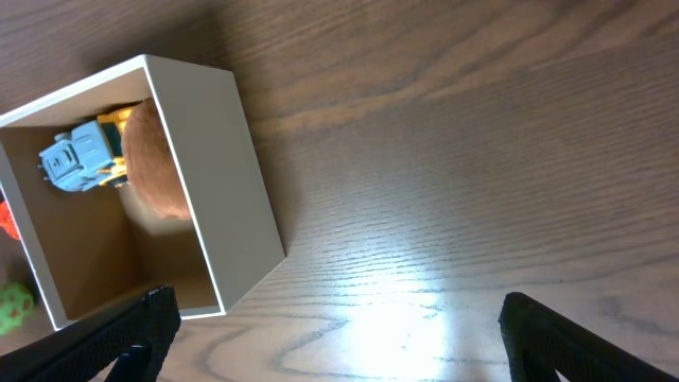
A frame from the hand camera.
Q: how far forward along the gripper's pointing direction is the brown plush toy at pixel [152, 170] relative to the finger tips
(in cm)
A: 17.1
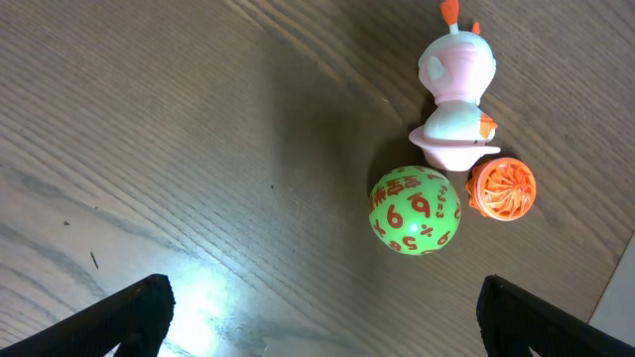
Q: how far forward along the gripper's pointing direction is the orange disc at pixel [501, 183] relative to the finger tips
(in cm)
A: 16.2
